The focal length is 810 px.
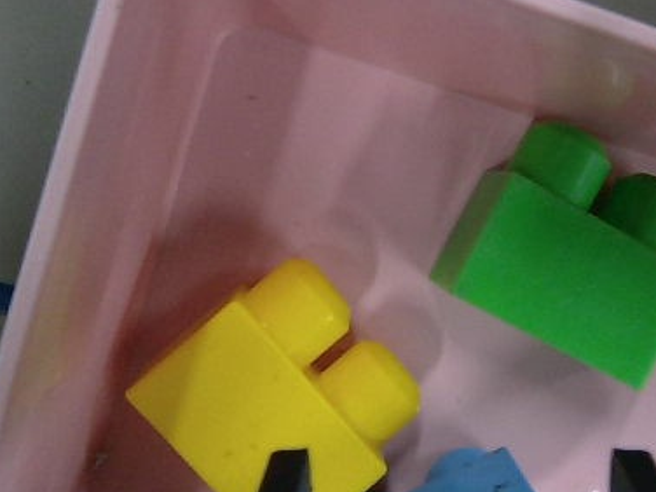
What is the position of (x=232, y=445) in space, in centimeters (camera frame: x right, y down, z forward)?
(-2.5, 5.3, 22.3)

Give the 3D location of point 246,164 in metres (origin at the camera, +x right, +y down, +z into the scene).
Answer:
(-0.024, -0.024, 0.243)

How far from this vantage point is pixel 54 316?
0.525ft

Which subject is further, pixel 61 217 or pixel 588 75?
pixel 588 75

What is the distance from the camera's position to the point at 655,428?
262 millimetres

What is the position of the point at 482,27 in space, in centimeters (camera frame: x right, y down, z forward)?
(3.2, -4.5, 16.3)

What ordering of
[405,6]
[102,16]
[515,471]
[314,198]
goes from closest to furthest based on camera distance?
1. [102,16]
2. [405,6]
3. [515,471]
4. [314,198]

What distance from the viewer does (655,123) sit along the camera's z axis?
0.663 feet

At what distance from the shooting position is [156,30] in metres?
0.168

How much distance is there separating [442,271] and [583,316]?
1.68 inches

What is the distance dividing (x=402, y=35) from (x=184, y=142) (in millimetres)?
78

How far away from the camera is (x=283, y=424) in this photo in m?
0.223

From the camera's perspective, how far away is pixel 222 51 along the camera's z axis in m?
0.237

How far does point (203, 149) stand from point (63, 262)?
9.3 centimetres

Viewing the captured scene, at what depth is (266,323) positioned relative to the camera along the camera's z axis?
0.221 metres

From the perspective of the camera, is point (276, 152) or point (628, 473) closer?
point (628, 473)

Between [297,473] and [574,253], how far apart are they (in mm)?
107

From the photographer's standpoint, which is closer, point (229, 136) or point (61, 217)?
point (61, 217)

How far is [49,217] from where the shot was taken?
14.3 cm

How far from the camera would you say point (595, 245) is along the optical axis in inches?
8.50

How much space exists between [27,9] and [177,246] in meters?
0.080

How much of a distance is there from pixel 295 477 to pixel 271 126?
0.122 metres

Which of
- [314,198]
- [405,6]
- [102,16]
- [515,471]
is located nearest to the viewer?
[102,16]
